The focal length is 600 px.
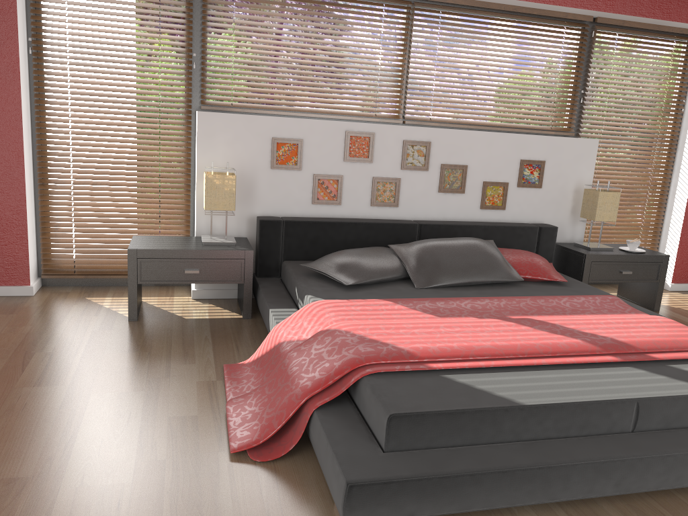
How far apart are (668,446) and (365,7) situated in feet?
10.7

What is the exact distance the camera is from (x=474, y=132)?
4.16 m

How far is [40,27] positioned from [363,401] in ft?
10.2

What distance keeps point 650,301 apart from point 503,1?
2416mm

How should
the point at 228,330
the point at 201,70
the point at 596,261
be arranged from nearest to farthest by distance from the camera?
the point at 228,330 < the point at 201,70 < the point at 596,261

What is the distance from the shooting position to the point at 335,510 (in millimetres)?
1858

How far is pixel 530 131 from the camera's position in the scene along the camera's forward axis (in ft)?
14.9

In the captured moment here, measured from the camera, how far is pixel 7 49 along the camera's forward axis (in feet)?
11.2

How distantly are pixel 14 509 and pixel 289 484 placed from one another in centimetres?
82

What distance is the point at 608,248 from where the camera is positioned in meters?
4.29

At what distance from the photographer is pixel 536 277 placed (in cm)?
364

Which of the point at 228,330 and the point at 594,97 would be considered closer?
the point at 228,330

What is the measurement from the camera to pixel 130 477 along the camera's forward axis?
1.95 meters

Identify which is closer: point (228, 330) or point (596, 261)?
point (228, 330)

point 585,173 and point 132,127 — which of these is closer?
point 132,127

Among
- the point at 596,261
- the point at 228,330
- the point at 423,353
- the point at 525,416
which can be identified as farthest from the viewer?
the point at 596,261

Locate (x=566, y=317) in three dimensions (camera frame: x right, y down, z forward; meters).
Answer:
(1.05, 0.28, 2.82)

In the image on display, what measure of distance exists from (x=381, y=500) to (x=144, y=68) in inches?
124

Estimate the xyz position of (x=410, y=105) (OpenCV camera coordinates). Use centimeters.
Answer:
(49, -112, 435)

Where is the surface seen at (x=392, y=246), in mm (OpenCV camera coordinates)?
(292, -72, 3627)

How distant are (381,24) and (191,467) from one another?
3265 millimetres

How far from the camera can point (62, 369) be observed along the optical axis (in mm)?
2718

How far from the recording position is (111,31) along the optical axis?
3697mm
